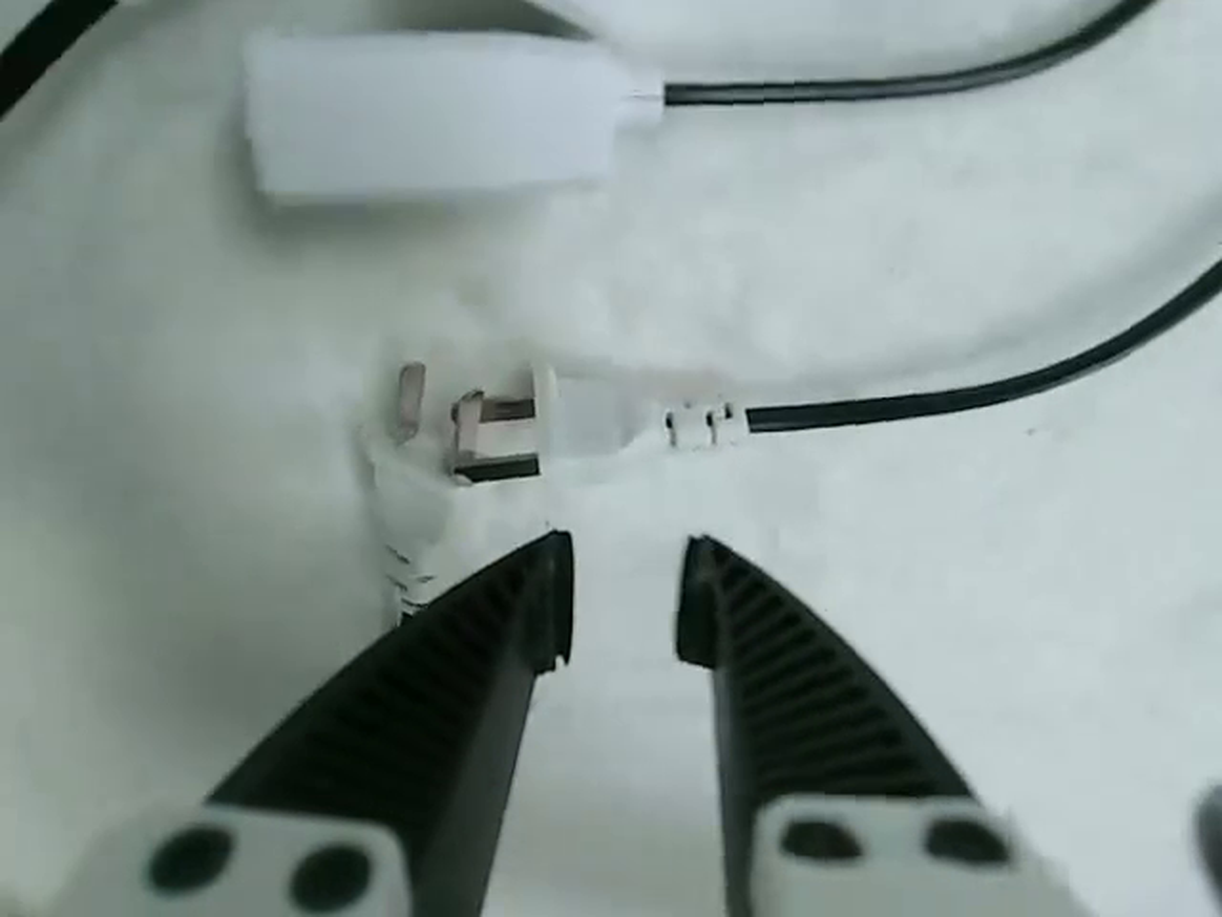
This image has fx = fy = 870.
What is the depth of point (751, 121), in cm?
14.1
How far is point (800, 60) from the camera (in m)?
0.14
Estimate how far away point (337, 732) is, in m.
0.09
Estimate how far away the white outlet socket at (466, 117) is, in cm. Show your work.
Real span ≈ 6.2 cm
Edges: (245, 117), (659, 117)
Span in the image = 659 − 245 = 414 px
Distance from the camera = focal length × real span ÷ span in the image = 870 × 6.2 ÷ 414 = 13.0 cm
